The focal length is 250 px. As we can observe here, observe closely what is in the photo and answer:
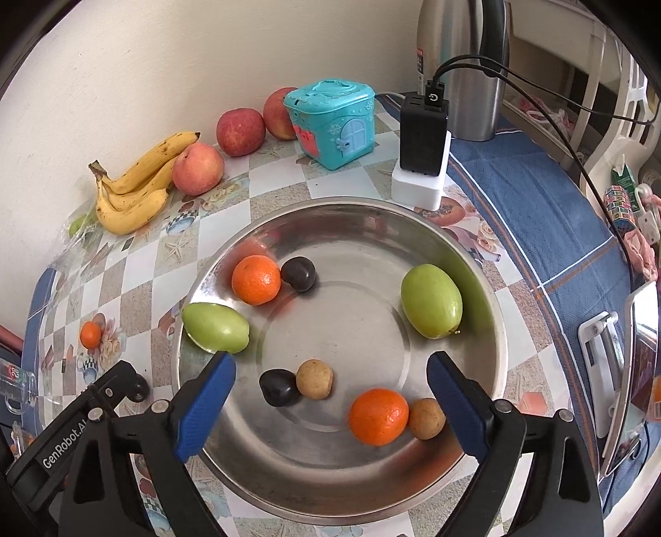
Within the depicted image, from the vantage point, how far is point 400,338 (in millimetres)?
175

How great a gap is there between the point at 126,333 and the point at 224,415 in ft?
0.56

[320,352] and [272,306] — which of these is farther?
[272,306]

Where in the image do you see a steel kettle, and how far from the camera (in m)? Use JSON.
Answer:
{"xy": [471, 100], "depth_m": 0.224}

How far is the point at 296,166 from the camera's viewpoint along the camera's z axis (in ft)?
0.93

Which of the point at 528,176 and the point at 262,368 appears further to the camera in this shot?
the point at 528,176

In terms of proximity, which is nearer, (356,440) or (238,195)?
(356,440)

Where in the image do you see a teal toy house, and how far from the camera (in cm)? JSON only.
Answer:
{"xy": [333, 122], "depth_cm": 21.1}

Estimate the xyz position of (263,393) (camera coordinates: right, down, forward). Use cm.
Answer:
(-4.5, 7.4, 15.8)

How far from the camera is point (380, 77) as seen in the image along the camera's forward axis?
32.5 centimetres

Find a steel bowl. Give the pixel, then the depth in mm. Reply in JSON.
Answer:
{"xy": [339, 219], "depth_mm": 204}

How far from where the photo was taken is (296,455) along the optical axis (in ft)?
0.49

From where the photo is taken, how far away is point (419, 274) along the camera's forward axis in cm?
15.9

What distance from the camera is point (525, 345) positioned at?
15.0cm

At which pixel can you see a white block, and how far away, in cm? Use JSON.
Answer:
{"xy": [419, 187], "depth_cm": 20.5}

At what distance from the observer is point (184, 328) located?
0.572 ft

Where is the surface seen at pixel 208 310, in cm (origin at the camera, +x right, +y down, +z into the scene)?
(-8.5, 1.8, 16.4)

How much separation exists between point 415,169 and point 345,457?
0.24 m

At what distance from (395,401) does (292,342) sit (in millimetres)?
91

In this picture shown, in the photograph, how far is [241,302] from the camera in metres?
0.21

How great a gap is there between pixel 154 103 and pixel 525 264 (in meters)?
0.55
